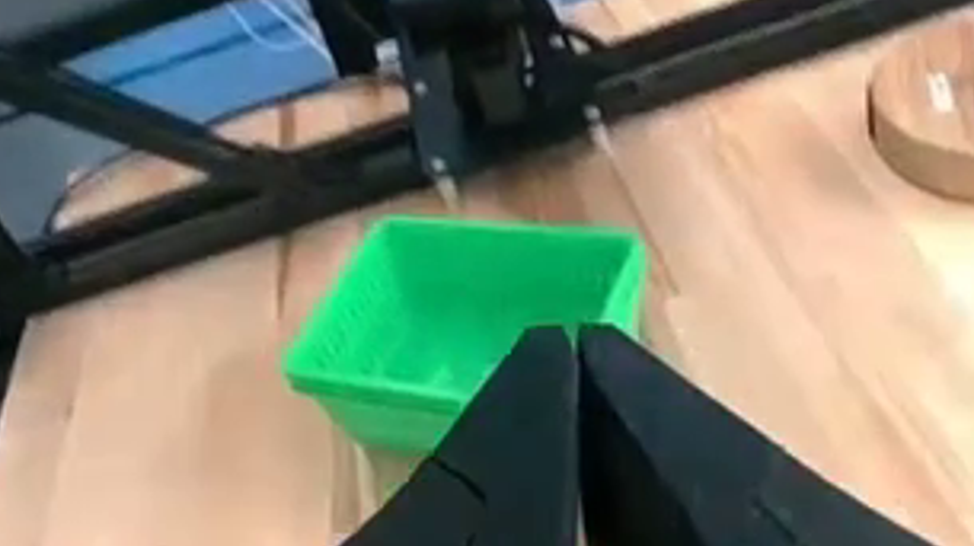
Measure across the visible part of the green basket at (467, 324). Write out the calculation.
Real size ≈ 15.6 cm
Opposite edges: (318, 401), (586, 227)
Apparent size = √((586 − 318)² + (401 − 227)²) = 320 px
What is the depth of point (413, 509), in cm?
6.6
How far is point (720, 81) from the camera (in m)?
0.72
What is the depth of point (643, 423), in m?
0.08
